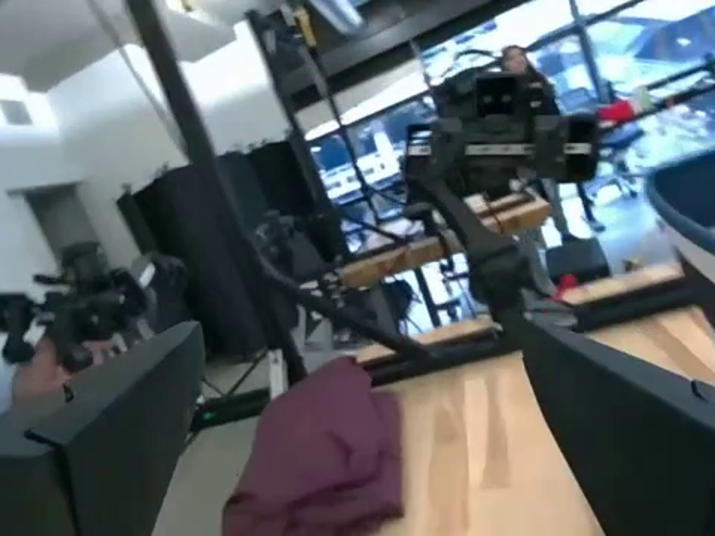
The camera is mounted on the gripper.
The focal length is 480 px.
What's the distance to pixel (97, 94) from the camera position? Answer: 446 centimetres
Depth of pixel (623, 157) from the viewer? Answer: 362 centimetres
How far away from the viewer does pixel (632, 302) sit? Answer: 69 centimetres
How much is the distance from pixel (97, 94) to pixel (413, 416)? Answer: 495 centimetres
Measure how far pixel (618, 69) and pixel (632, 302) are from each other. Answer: 378 centimetres
